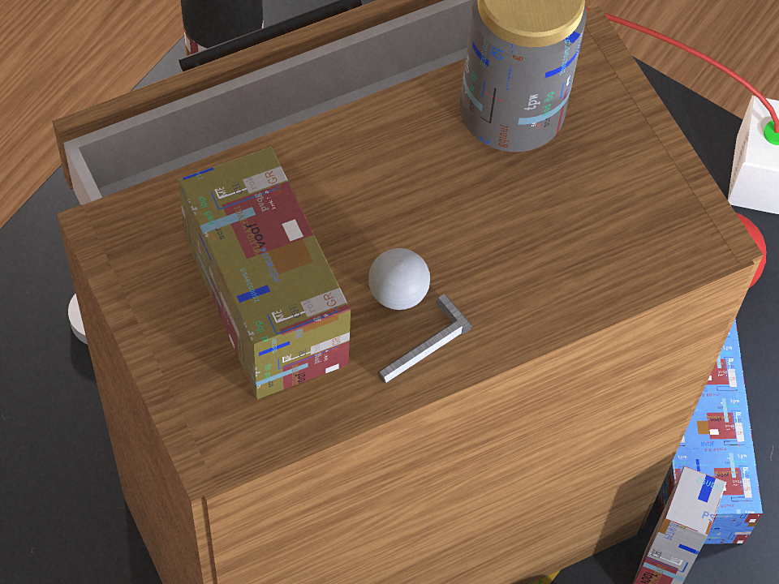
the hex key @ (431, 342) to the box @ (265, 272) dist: 5.0 in
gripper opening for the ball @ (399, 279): 1.5 in
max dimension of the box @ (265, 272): 5.8 in
